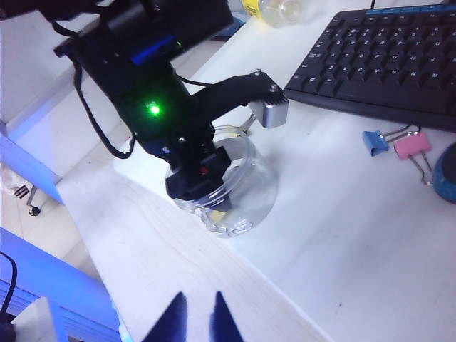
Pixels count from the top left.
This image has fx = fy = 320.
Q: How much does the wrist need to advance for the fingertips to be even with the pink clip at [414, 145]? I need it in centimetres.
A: 20 cm
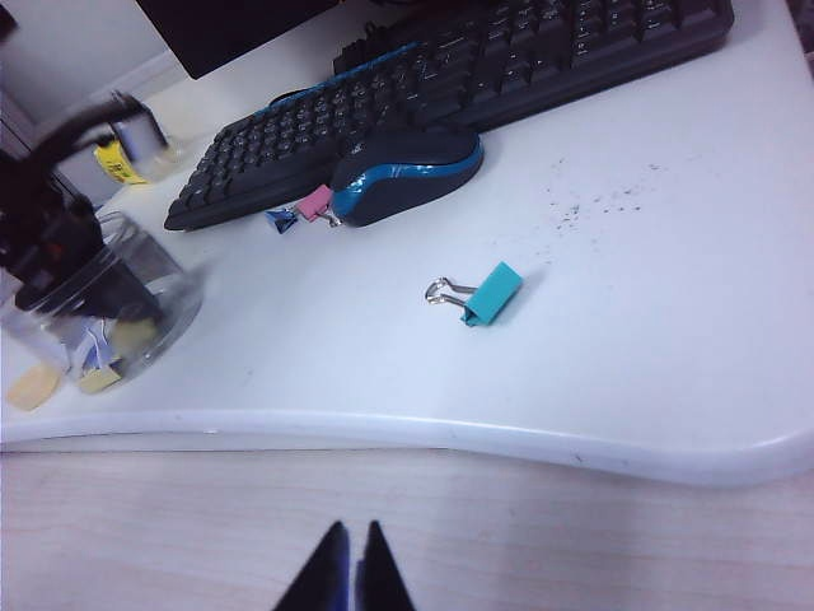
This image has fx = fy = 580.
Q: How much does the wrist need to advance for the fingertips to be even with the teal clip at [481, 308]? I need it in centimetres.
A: 13 cm
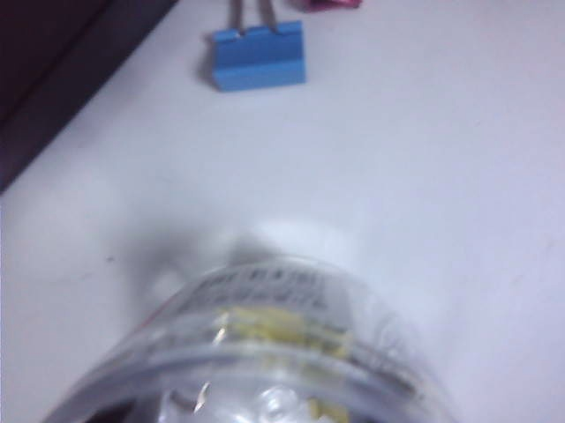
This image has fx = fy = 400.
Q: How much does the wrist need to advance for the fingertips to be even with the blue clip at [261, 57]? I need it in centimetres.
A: 5 cm
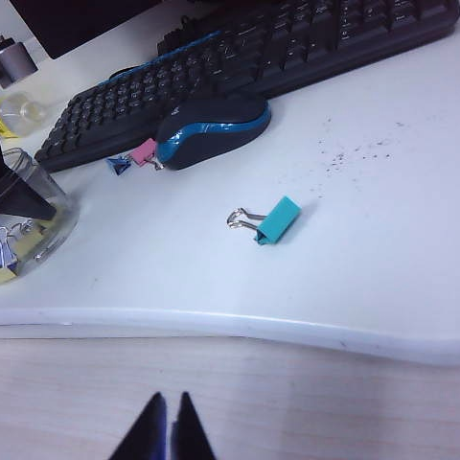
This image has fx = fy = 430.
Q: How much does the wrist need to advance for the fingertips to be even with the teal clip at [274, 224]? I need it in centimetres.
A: 14 cm
